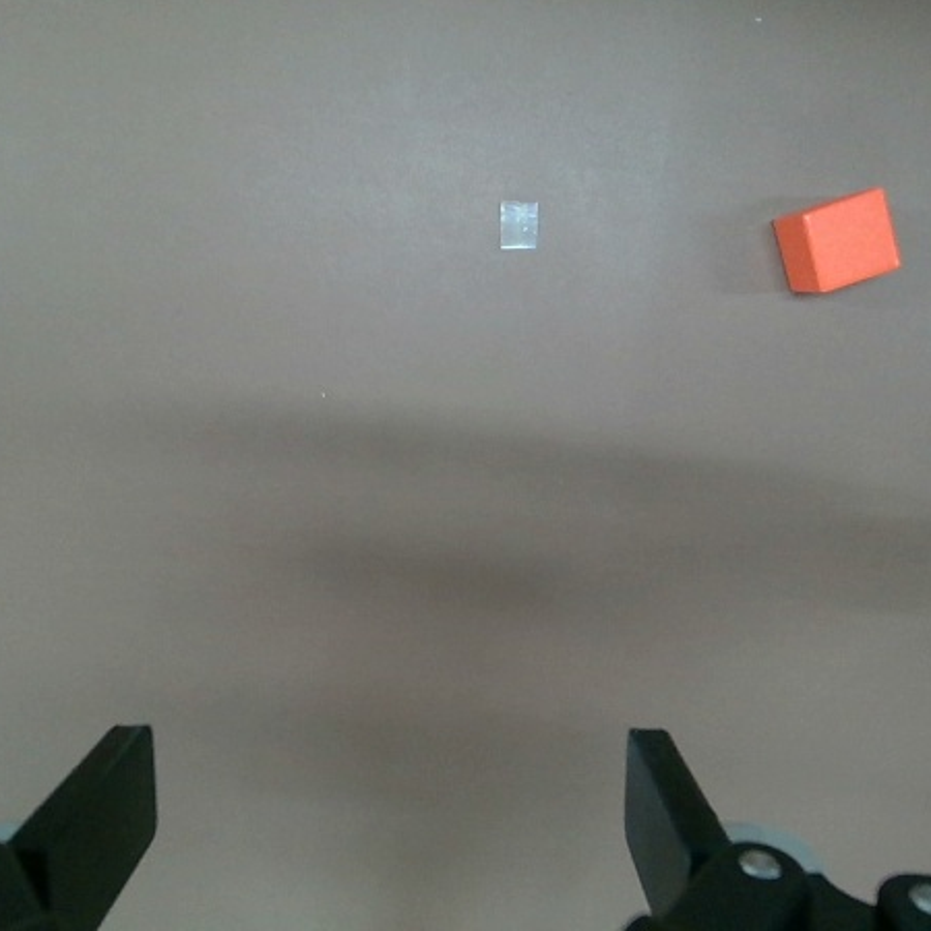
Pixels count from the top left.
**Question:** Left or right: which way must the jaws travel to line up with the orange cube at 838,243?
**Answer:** right

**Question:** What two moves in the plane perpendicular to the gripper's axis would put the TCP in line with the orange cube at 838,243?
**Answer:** right 24.9 cm, then up 15.5 cm

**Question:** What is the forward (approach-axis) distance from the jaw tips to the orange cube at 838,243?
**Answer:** 33.2 cm

